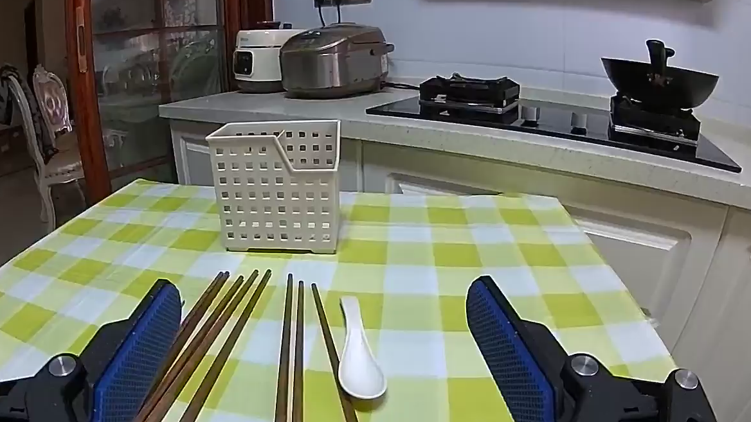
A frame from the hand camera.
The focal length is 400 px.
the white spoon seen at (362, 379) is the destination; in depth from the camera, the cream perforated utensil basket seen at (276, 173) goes closer
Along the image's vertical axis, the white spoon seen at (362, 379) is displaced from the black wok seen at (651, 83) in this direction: down.
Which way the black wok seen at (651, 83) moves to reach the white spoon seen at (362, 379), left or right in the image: left.
